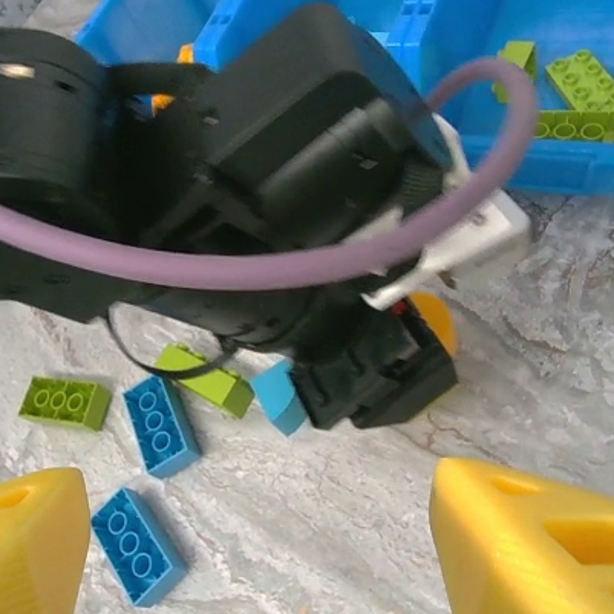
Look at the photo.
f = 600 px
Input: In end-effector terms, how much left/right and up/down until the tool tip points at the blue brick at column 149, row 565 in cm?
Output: left: 6.2 cm / down: 24.7 cm
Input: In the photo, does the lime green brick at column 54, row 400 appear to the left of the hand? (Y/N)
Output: Y
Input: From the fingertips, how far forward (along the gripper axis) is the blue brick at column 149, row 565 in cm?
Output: about 17.9 cm
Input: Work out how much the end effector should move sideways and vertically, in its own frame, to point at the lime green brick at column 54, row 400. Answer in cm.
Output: left: 14.7 cm / down: 20.9 cm
